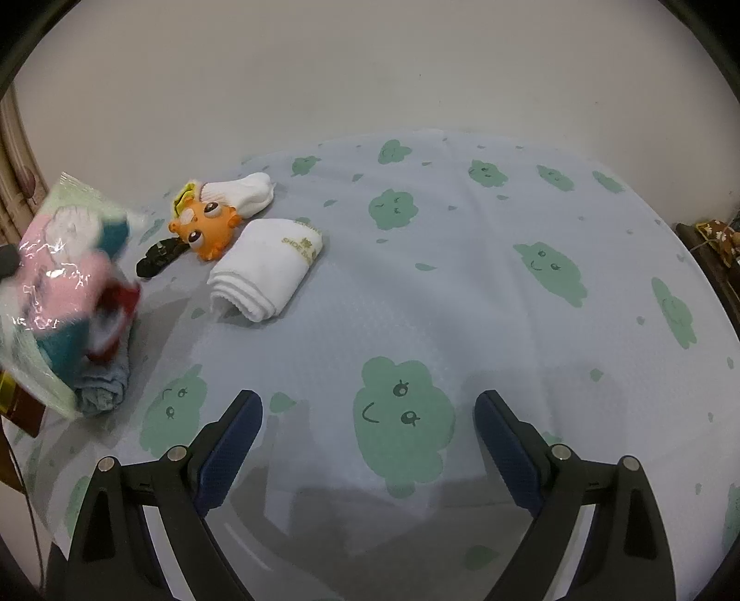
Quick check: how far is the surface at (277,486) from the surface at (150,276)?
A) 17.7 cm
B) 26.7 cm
B)
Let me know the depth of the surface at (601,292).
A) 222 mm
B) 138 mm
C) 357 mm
B)
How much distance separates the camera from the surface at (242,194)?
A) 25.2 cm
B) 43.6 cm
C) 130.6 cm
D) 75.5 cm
A)
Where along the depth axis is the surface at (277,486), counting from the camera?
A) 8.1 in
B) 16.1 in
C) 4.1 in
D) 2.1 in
C)
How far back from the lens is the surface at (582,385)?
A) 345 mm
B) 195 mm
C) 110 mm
C)
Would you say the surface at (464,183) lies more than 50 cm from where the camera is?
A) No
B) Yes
A)
